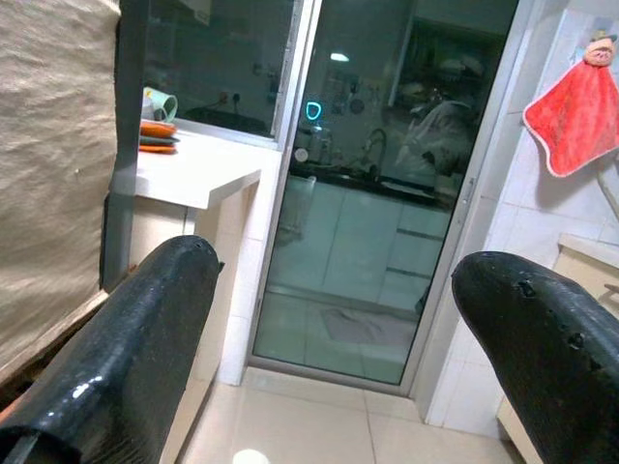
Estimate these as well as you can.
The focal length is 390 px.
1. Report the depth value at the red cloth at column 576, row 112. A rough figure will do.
90 centimetres
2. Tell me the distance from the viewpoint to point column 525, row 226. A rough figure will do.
100 centimetres
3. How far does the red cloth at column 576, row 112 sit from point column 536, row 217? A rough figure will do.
26 centimetres
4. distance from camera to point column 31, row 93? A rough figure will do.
30 centimetres
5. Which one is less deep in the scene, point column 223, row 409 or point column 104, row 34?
point column 104, row 34
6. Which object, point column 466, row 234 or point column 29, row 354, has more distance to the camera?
point column 466, row 234
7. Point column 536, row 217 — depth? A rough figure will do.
100 centimetres
